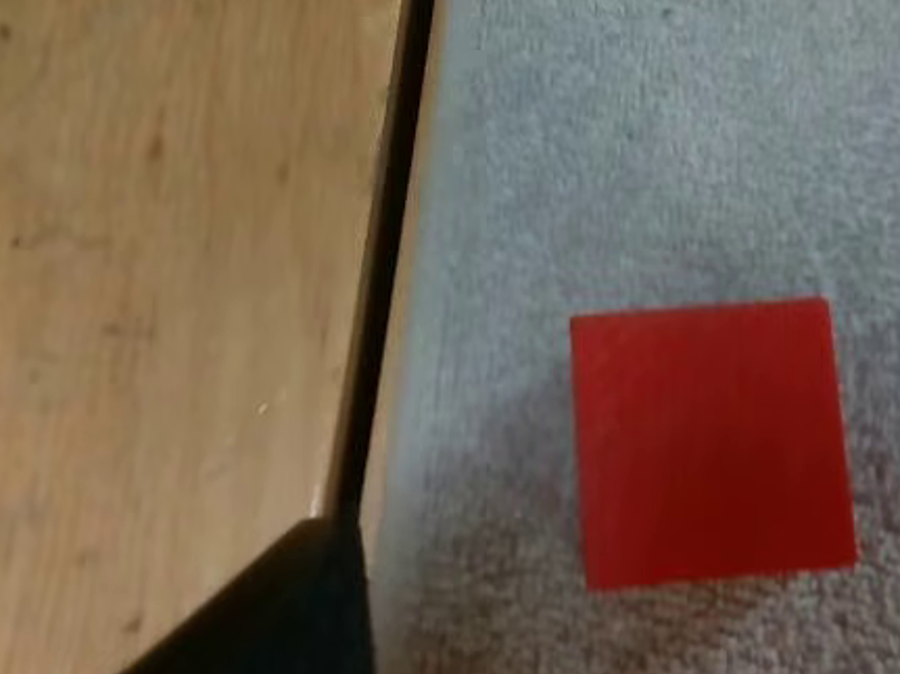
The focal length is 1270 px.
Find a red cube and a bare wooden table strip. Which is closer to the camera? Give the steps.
Red cube: pixel (715, 437), depth ≈ 18.5 cm
Bare wooden table strip: pixel (163, 134), depth ≈ 23.5 cm
Comparison: 18.5 < 23.5
Closer: red cube
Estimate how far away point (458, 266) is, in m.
0.23
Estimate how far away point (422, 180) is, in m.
0.23
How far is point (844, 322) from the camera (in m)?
0.23
